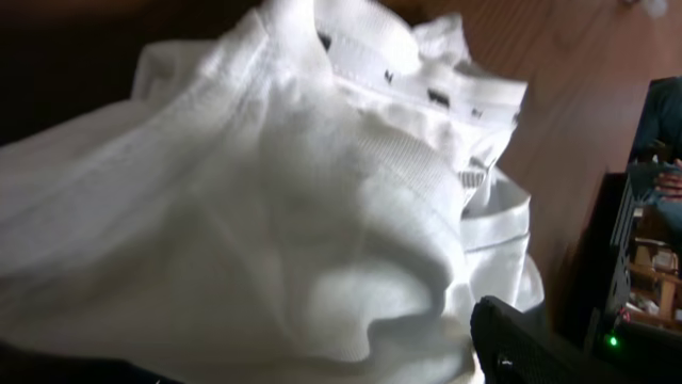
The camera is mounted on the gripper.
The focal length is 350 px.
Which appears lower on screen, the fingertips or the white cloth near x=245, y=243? the fingertips
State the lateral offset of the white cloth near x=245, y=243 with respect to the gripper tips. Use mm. left by 26
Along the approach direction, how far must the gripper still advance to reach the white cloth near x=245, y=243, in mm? 9
